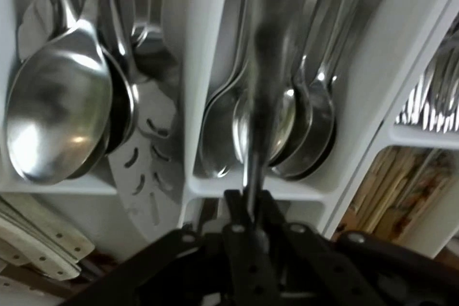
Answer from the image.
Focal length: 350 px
Which direction, left or right, would a camera pan that heads away from the big shiny spoon at (58, 103)?
right
Reading the image from left to right, which do you come to first, the silver spoon at (264, 86) or the big shiny spoon at (58, 103)?
the big shiny spoon
